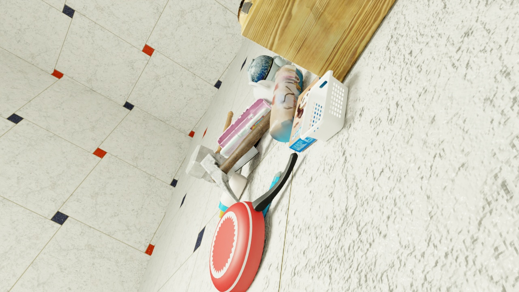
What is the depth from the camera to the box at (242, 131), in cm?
111.2
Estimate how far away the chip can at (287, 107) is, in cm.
93.0
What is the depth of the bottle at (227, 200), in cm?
110.6
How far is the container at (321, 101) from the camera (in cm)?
70.6
